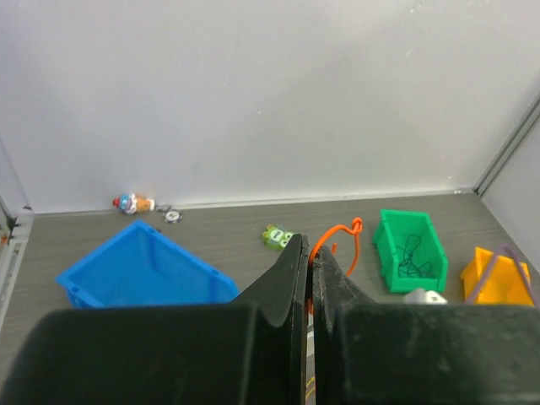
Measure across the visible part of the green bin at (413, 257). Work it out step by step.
True size ≈ 13.8 cm
Opposite edges: (378, 251), (444, 251)
Size in pixels = 444 - 378 = 66 px
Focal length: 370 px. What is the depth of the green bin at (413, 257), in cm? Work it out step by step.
Depth = focal length × true size / size in pixels = 370 × 13.8 / 66 = 77.4 cm
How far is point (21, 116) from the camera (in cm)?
58.8
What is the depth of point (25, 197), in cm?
69.5
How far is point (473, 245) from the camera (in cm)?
92.6
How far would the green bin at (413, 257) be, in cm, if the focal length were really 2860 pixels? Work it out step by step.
Depth = focal length × true size / size in pixels = 2860 × 13.8 / 66 = 598.0 cm
